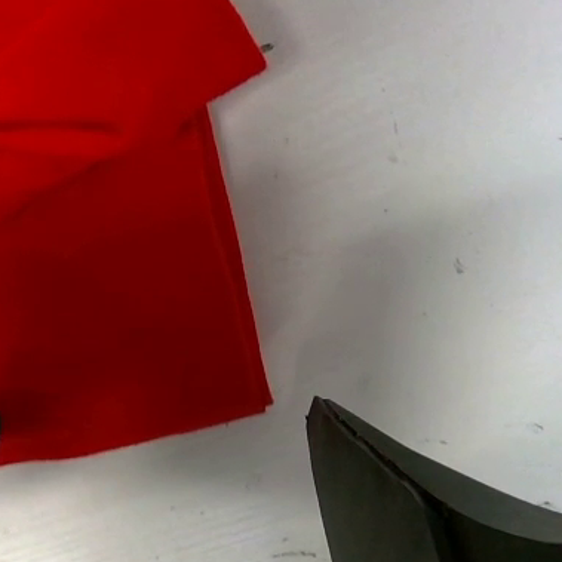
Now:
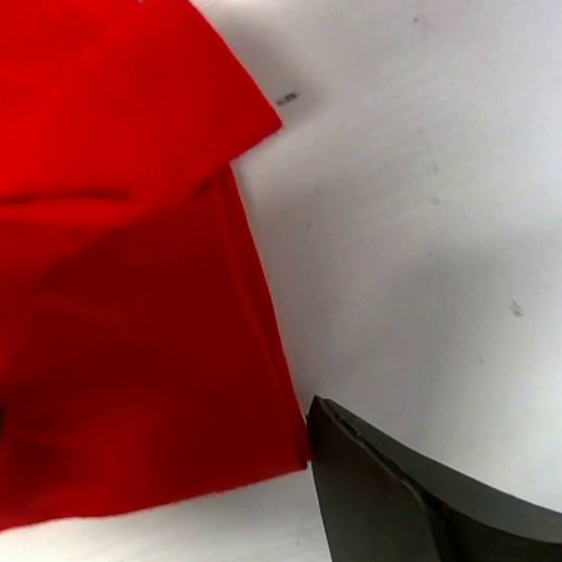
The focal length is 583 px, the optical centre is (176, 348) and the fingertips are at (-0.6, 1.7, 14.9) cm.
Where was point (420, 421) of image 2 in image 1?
[368, 371]
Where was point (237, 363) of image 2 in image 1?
[203, 307]
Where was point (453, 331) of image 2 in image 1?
[401, 285]
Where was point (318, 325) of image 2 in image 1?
[280, 274]
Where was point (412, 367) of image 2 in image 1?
[364, 318]
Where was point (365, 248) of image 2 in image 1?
[327, 201]
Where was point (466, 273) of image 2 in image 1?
[417, 230]
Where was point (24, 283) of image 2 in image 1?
out of view
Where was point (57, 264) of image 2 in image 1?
[30, 200]
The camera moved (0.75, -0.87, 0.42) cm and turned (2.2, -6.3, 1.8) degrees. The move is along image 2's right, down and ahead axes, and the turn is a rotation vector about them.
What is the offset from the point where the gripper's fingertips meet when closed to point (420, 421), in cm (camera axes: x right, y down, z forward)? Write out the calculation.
Match in image 1: (368, 371)
Lens distortion: small
Corrected for the turn = (368, 371) rotated by (-2.2, 6.3, -1.8) degrees = (444, 388)
Disparity in y = 388 - 421 = -33 px
Pixels from centre = 388 - 348 = 40 px
Depth = (focal length × move down - pixels from centre × move ahead) / disparity = (583 × (-0.87) - 40 × 0.42) / (-33) = (-507.21 - 16.8) / (-33) = -524.01 / (-33) = 15.9 cm
Right of the camera = (x - centre x) × depth / focal length = (420 - 176) × 15.9 / 583 = 6.7 cm
Down from the camera = (y - centre y) × depth / focal length = (421 - 348) × 15.9 / 583 = 2.0 cm
From the fingertips = (right, down, depth) - fingertips = (6.7, 2.0, 15.9) - (-0.6, 1.7, 14.9) = (7.3, 0.3, 1.0) cm
Between the fingers? no
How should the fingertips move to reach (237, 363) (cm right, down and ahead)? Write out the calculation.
Match in image 1: (203, 307)
Lens distortion: small
Corrected for the turn = (203, 307) rotated by (-2.2, 6.3, -1.8) degrees = (267, 327)
Disparity in y = 327 - 363 = -36 px
Pixels from centre = 327 - 348 = -21 px
Depth = (focal length × move down - pixels from centre × move ahead) / disparity = (583 × (-0.87) - (-21) × 0.42) / (-36) = (-507.21 - (-8.82)) / (-36) = -498.39 / (-36) = 13.8 cm
Right of the camera = (x - centre x) × depth / focal length = (237 - 176) × 13.8 / 583 = 1.4 cm
Down from the camera = (y - centre y) × depth / focal length = (363 - 348) × 13.8 / 583 = 0.4 cm
From the fingertips = (right, down, depth) - fingertips = (1.4, 0.4, 13.8) - (-0.6, 1.7, 14.9) = (2.0, -1.3, -1.1) cm
Between the fingers? maybe
